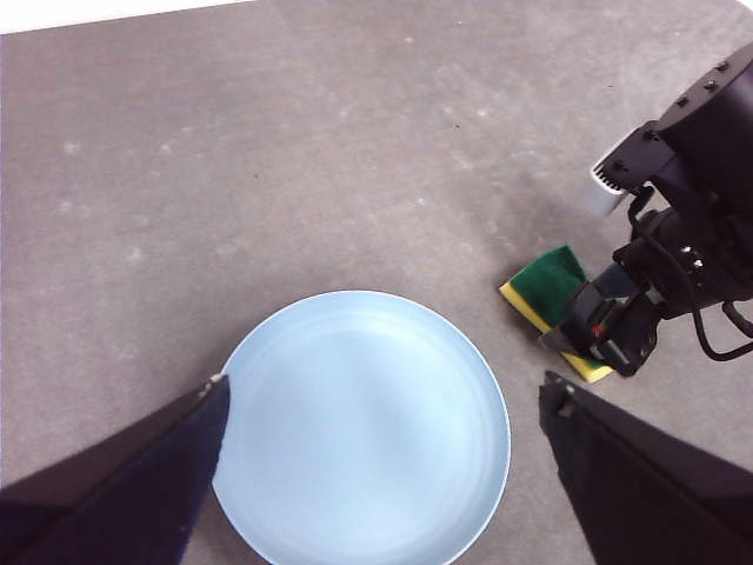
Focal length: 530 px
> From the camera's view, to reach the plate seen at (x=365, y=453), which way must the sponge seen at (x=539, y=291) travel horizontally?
left
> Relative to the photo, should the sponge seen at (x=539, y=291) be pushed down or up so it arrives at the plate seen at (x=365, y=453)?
down
